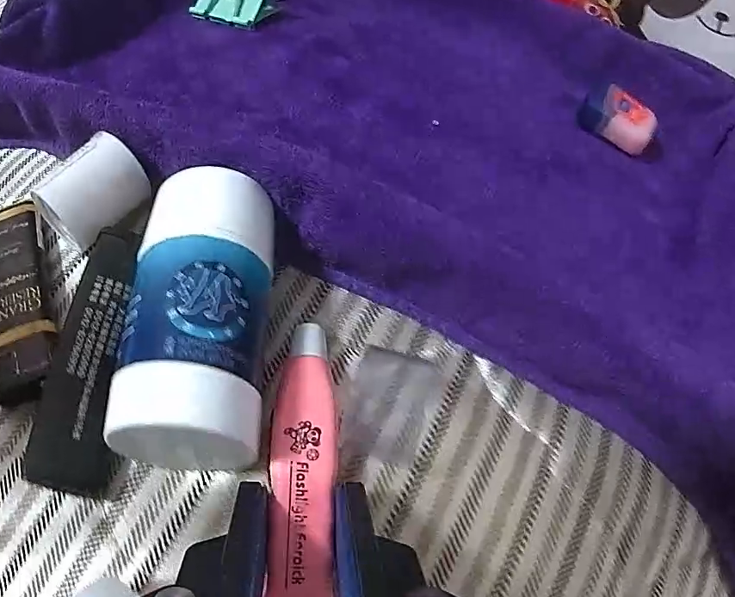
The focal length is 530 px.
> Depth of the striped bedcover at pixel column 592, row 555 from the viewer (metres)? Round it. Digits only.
0.12
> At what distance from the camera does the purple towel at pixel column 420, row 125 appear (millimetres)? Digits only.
207
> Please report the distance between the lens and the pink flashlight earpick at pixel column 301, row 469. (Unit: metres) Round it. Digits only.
0.11
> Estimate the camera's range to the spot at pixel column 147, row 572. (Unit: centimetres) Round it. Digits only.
11
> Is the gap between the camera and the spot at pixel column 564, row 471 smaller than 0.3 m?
Yes
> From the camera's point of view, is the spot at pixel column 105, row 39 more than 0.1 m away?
Yes
